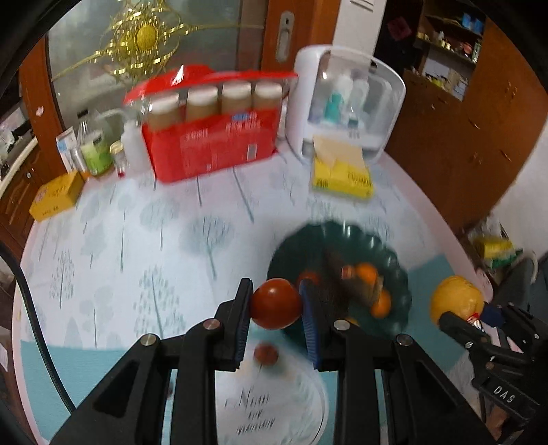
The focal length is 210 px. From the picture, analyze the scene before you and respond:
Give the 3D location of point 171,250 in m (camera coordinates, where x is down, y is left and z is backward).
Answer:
(0.031, 0.166, -0.316)

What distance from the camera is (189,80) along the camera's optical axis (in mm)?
265

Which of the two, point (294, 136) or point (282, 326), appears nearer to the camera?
point (282, 326)

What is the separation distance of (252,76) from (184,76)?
0.123m

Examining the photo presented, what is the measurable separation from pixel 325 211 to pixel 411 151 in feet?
5.882

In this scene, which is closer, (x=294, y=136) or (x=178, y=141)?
(x=178, y=141)

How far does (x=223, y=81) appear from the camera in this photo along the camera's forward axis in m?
0.293

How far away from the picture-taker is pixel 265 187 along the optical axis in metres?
0.425

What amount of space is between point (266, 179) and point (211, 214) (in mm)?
145

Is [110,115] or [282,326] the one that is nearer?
[282,326]

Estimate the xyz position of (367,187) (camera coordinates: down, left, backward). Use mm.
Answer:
(-91, -191, -390)

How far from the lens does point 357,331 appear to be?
0.067 meters

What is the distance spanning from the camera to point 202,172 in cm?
41.7

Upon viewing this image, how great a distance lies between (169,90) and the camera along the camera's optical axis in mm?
255

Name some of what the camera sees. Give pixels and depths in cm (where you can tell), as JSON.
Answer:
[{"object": "yellow tissue pack", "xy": [340, 173], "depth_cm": 39.0}, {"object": "dark green fruit plate", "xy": [399, 274], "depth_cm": 30.6}, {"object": "yellow box", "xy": [57, 199]}, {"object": "white container", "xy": [346, 106], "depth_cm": 42.2}, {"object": "red tomato", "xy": [276, 303], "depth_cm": 10.3}]

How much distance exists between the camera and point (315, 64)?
11.62 inches

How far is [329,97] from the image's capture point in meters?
0.442

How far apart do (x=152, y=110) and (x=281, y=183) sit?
293mm
